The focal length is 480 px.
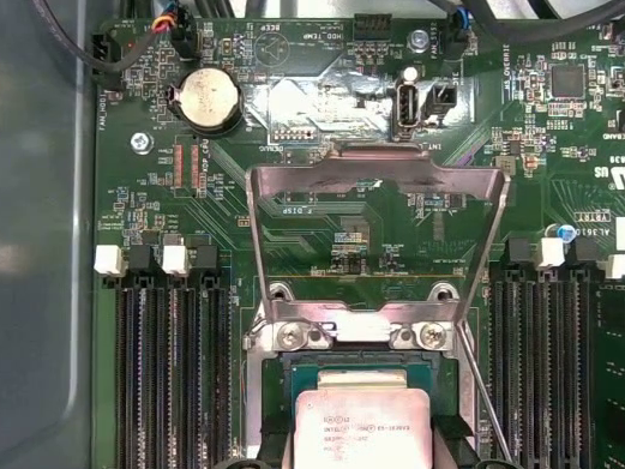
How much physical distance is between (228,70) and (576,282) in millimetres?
137

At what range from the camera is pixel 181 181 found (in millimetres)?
165

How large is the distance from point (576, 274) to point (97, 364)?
15.8 cm

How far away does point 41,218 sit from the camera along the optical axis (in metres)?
0.14

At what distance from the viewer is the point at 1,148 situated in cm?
12.4

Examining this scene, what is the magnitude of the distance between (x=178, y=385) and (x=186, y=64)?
10.9 cm

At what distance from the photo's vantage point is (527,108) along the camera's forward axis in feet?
0.53

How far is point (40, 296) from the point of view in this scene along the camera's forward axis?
0.14 metres

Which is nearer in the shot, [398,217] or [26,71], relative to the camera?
[26,71]

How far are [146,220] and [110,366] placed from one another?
5.0 centimetres

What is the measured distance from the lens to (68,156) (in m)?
0.16

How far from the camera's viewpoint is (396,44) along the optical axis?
16.5 centimetres

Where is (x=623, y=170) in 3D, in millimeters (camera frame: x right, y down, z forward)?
(107, -22, 158)

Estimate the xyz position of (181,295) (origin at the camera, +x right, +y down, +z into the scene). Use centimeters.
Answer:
(-4.3, 2.0, 15.8)

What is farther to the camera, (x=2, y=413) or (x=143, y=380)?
(x=143, y=380)

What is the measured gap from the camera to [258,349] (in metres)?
0.16

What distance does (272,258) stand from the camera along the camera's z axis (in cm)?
16.2

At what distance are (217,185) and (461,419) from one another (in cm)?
10.9

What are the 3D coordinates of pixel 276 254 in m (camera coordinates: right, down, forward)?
(-0.012, 0.007, 0.162)

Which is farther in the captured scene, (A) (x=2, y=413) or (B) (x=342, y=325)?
(B) (x=342, y=325)
